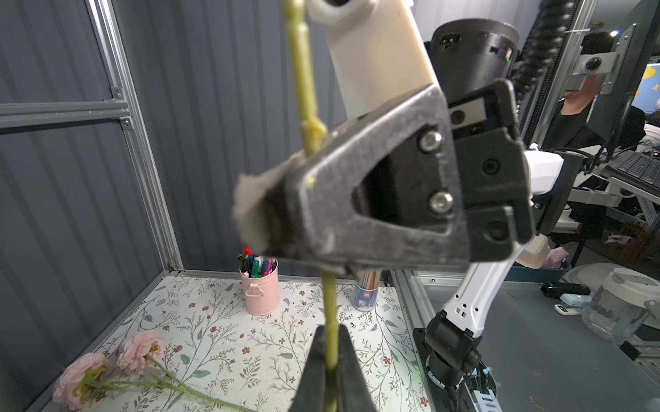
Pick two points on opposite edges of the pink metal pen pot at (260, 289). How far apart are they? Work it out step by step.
Actual size ≈ 8.4 cm
Edge pixels: (244, 295), (278, 289)
Apparent size = √((278 − 244)² + (295 − 289)²) = 35 px
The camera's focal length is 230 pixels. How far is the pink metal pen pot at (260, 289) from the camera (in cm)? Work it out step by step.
Depth = focal length × actual size ÷ apparent size = 230 × 8.4 ÷ 35 = 55.2 cm
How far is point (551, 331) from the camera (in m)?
0.592
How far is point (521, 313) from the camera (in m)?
0.637
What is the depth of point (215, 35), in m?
0.527
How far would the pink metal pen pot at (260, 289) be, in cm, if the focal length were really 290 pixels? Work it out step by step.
Depth = focal length × actual size ÷ apparent size = 290 × 8.4 ÷ 35 = 69.6 cm
